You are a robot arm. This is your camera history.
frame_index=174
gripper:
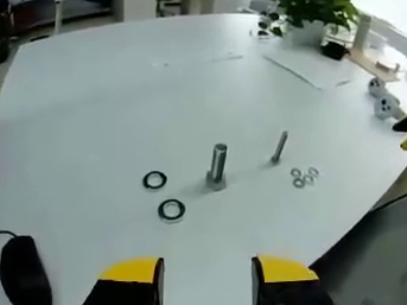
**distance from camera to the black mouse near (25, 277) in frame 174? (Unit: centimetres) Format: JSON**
{"estimate_cm": 20.9}

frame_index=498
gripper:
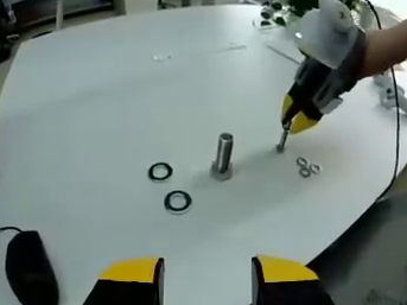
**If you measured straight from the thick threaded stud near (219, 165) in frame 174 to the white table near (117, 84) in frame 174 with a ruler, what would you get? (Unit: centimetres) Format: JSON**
{"estimate_cm": 37.3}

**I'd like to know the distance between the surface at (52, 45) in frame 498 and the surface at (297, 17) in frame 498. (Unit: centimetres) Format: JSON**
{"estimate_cm": 95.8}

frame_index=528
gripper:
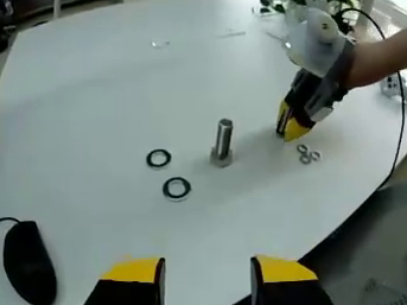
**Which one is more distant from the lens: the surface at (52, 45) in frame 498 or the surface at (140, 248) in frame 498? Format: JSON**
{"estimate": "surface at (52, 45) in frame 498"}

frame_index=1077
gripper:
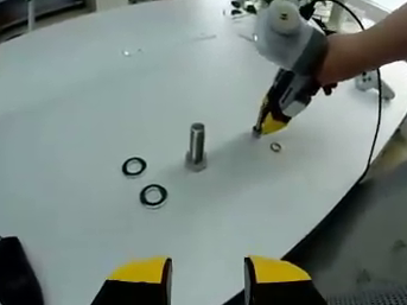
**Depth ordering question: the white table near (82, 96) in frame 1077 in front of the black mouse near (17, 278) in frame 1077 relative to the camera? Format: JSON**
{"estimate": false}

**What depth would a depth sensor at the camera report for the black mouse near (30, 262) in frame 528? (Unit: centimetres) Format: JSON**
{"estimate_cm": 21.5}

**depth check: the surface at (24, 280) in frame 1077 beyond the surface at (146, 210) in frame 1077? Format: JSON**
{"estimate": false}

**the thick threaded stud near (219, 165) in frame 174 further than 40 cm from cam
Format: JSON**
{"estimate": false}

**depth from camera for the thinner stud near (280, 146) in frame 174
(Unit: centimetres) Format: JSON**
{"estimate_cm": 38.9}

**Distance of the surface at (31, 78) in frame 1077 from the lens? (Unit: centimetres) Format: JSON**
{"estimate_cm": 52.1}

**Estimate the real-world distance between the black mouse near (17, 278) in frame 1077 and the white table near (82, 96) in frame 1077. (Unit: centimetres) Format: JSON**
{"estimate_cm": 37.1}

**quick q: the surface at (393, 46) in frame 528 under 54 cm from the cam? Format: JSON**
{"estimate": true}

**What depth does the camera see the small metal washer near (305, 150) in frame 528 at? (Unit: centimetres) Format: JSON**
{"estimate_cm": 38.1}

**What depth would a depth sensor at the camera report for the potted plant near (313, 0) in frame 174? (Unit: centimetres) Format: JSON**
{"estimate_cm": 81.3}

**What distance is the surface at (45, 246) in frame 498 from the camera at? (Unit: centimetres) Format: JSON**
{"estimate_cm": 26.1}

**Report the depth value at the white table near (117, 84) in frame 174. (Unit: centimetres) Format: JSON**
{"estimate_cm": 56.7}

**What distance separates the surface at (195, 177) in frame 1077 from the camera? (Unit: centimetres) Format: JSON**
{"estimate_cm": 34.3}

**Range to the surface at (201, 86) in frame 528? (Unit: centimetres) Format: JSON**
{"estimate_cm": 48.9}

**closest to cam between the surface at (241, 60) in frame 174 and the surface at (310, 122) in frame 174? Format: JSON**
{"estimate": "surface at (310, 122) in frame 174"}

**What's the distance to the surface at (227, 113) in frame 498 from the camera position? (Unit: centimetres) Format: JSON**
{"estimate_cm": 47.2}

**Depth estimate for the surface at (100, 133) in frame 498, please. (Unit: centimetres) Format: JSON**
{"estimate_cm": 41.7}

